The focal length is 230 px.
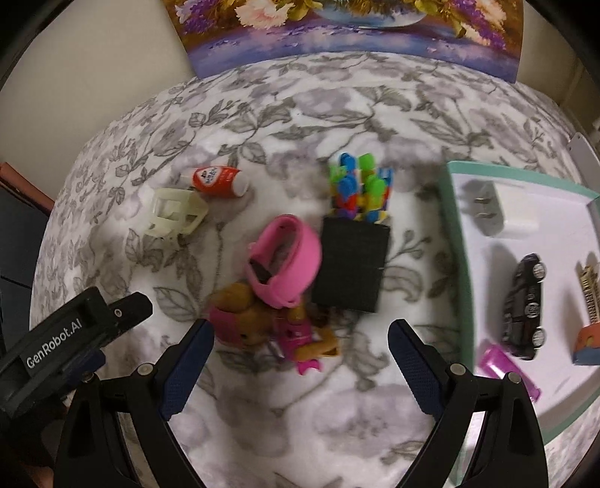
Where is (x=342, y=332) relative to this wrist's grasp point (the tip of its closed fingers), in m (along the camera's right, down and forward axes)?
(0.027, 0.010, 0.010)

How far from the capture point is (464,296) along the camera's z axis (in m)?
0.11

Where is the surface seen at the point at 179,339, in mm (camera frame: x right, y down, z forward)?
(-96, 65, 159)

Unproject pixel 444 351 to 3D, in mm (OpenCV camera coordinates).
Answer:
(96, 61, 121)

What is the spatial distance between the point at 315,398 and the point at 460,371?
0.10 m

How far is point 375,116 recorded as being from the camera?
18.6cm

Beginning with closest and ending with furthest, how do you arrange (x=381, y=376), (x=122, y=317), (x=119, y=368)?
1. (x=122, y=317)
2. (x=381, y=376)
3. (x=119, y=368)

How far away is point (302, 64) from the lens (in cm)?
24.3

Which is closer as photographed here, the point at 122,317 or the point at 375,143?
the point at 122,317

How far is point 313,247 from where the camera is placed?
0.12 m

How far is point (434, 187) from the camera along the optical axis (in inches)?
6.06

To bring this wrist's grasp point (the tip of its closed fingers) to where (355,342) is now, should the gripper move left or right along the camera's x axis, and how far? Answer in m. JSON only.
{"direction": "right", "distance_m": 0.035}

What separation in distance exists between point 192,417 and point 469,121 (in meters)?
0.39

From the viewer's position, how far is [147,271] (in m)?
0.18

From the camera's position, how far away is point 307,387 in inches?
5.21

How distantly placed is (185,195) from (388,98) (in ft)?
0.72

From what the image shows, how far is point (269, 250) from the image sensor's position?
0.518 ft

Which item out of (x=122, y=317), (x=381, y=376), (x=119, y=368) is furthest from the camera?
(x=119, y=368)

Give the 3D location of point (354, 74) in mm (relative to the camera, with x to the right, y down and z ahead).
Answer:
(69, -229, 214)

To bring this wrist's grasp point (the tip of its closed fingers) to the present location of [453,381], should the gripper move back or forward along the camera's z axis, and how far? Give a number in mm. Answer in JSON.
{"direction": "back", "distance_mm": 70}

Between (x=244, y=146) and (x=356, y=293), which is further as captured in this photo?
(x=244, y=146)

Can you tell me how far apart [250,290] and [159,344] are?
0.11 m

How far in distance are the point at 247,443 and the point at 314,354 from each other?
0.09 metres

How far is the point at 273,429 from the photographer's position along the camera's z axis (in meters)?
0.13

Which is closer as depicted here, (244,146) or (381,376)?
(381,376)

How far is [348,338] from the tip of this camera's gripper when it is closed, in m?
0.04

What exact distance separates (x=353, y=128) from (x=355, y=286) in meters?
0.15
